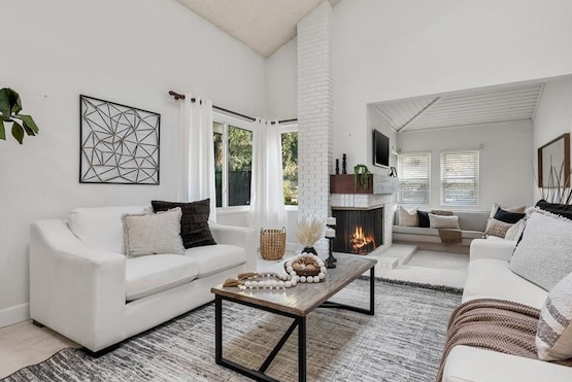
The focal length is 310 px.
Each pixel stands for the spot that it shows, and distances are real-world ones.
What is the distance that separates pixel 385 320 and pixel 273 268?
1.74 meters

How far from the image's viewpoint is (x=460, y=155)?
6003mm

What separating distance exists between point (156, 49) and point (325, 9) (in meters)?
2.39

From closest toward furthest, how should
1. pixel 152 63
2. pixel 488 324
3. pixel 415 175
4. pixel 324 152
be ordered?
pixel 488 324 → pixel 152 63 → pixel 324 152 → pixel 415 175

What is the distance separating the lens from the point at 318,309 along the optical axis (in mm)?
2468

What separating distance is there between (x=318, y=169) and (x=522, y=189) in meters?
3.99

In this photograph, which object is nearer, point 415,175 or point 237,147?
point 237,147

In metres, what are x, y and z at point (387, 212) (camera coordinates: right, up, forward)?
(1.67, -0.36, 4.95)

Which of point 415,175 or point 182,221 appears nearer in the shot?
point 182,221

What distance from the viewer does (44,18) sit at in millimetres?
2579

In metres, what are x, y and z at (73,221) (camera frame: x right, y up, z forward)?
(-1.62, -0.24, 2.42)

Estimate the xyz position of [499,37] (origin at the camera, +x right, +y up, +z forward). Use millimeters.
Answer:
(2379, 1708, 3329)

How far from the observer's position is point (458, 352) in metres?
0.84

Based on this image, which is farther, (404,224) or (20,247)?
(404,224)

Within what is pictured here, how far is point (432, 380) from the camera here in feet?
4.99

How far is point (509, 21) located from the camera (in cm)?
328

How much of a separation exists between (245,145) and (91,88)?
2.19 metres

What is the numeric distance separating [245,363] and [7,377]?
4.04 ft

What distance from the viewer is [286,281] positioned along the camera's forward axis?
1865 mm

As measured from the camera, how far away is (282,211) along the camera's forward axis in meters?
4.81

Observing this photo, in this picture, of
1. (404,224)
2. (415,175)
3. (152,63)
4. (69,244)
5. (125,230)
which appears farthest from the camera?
(415,175)

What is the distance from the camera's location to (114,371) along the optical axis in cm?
169

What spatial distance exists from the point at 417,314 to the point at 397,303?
0.25 metres
